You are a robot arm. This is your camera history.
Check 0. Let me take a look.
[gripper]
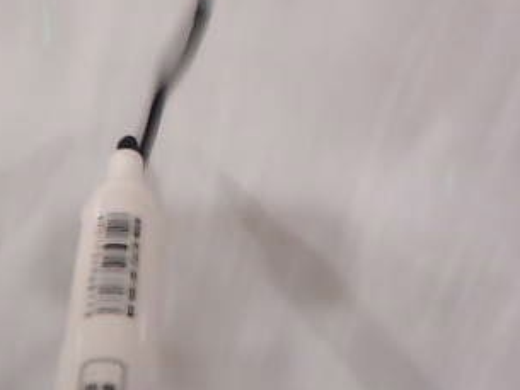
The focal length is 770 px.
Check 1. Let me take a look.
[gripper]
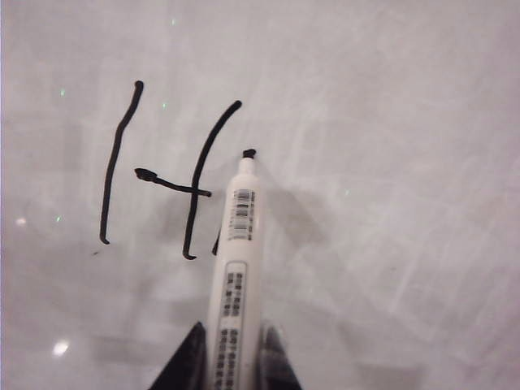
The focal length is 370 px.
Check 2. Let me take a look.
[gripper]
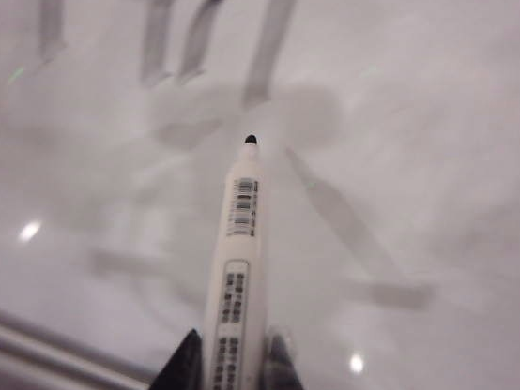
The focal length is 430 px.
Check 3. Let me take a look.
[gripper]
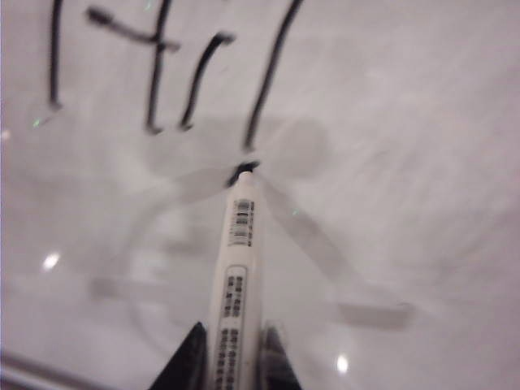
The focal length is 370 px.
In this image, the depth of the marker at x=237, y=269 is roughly 11 cm.
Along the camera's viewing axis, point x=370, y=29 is 13 cm out.
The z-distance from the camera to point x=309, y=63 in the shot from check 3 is 14 cm.
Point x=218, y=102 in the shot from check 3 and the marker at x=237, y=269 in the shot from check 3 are 7 cm apart.
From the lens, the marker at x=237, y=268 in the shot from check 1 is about 11 cm away.
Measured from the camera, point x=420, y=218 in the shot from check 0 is 19 cm away.
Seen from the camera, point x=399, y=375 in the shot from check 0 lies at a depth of 21 cm.
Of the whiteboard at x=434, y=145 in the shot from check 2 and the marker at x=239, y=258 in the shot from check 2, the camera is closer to the marker.
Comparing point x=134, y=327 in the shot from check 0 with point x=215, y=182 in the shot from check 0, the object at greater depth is point x=215, y=182 in the shot from check 0.
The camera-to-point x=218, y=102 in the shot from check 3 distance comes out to 15 cm.
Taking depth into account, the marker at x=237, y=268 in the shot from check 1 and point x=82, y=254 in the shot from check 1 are 12 cm apart.
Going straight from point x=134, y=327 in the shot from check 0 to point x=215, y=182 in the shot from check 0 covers 8 cm.
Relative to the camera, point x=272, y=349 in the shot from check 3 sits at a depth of 9 cm.
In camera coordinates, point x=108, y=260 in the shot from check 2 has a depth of 26 cm.
